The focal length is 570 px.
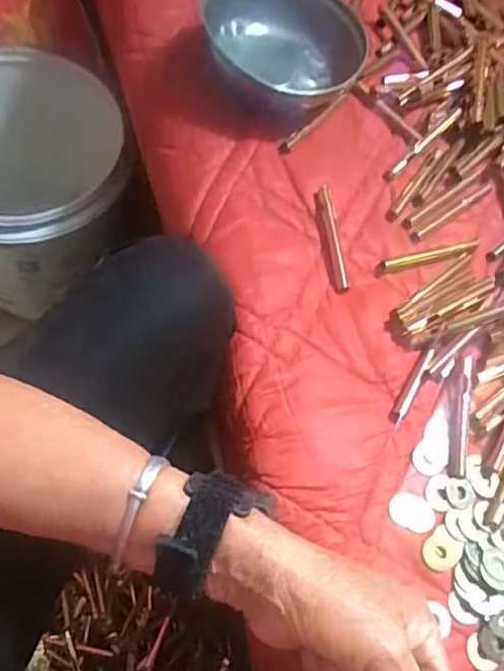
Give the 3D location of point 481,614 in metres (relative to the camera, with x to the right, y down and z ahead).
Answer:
(0.143, 0.175, 0.347)

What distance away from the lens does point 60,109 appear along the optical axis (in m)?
0.766

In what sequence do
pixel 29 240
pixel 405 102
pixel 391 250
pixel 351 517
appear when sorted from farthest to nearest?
pixel 29 240 → pixel 405 102 → pixel 391 250 → pixel 351 517

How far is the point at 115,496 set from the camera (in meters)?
0.273

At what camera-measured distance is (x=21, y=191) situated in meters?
0.919

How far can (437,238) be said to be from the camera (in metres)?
0.474

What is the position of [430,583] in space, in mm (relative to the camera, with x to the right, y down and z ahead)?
(113, 158, 352)

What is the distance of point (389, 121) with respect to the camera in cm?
51.1

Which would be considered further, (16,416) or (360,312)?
(360,312)

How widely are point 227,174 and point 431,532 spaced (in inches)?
12.16

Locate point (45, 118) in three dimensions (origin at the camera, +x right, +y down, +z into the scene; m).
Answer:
(-0.279, -0.292, 0.776)

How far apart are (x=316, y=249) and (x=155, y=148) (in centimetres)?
17.3

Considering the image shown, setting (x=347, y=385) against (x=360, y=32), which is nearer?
(x=347, y=385)

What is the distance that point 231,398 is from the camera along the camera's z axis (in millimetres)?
393

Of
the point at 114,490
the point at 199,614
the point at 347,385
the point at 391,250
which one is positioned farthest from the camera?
the point at 199,614

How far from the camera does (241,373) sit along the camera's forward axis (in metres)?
0.394

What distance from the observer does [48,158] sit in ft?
2.825

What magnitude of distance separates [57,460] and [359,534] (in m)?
0.199

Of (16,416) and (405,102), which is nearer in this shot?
(16,416)

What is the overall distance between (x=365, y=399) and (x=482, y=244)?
17.9cm

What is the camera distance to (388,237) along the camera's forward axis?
46.8 centimetres

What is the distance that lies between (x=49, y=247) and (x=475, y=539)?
0.540 m

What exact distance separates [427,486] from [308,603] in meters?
0.162
